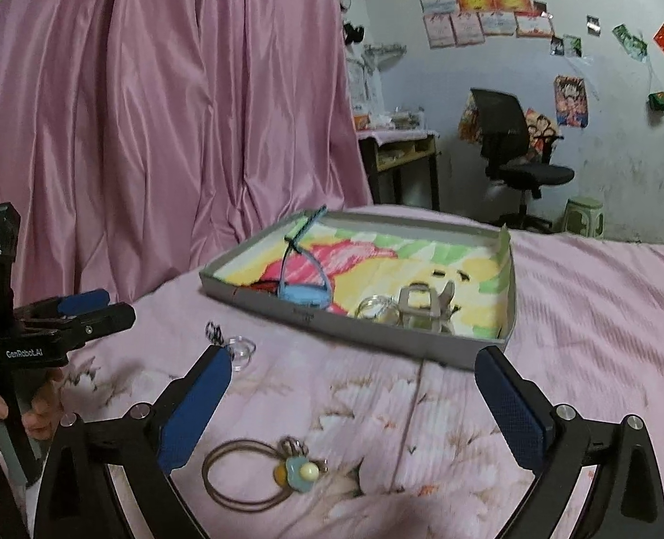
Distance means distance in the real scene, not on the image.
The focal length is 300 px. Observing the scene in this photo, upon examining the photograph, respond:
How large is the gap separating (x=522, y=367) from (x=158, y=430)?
258 mm

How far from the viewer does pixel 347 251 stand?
428 mm

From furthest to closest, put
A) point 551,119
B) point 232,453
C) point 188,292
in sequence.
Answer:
point 551,119 → point 188,292 → point 232,453

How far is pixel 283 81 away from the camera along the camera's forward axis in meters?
0.987

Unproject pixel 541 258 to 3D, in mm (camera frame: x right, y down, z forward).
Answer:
(313, -16, 361)

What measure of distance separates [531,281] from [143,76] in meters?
0.878

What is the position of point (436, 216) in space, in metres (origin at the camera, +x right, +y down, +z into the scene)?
(0.213, -0.110, 0.573)

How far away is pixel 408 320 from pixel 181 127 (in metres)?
0.703

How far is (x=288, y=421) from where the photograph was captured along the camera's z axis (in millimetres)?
192

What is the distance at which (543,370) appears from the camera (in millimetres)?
195

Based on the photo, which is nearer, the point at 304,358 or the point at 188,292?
the point at 304,358

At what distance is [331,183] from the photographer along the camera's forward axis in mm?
1089

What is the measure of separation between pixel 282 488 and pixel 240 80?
3.633ft

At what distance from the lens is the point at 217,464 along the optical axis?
0.496ft

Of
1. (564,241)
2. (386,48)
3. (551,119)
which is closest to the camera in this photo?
(564,241)

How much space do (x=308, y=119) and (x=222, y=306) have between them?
970 mm

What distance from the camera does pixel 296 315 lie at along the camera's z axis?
282mm

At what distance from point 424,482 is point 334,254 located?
0.331 meters

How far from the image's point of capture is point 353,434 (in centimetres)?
17.7

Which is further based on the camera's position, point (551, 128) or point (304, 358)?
point (551, 128)

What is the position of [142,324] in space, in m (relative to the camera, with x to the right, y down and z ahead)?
(-0.221, 0.064, 0.286)

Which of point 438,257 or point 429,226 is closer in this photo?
point 438,257

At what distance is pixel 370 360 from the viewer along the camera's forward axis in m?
0.242
